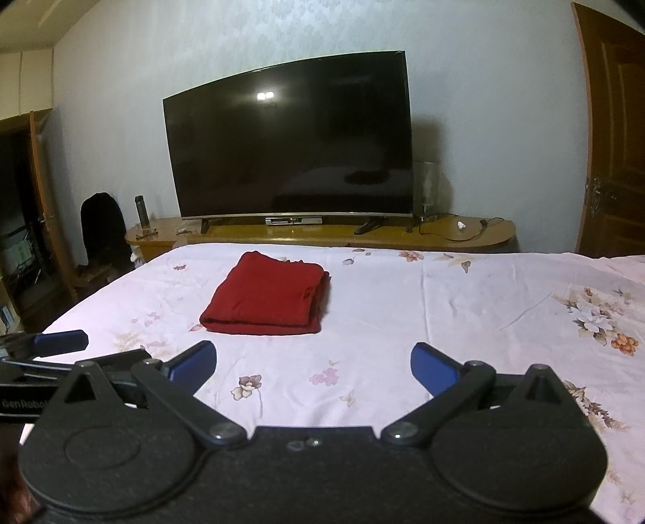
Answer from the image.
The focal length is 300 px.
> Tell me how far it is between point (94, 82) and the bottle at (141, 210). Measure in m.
Approximately 1.25 meters
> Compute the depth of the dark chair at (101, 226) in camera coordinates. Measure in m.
Approximately 1.93 meters
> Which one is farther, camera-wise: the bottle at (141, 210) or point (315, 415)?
The bottle at (141, 210)
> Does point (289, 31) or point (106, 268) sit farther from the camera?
Point (106, 268)
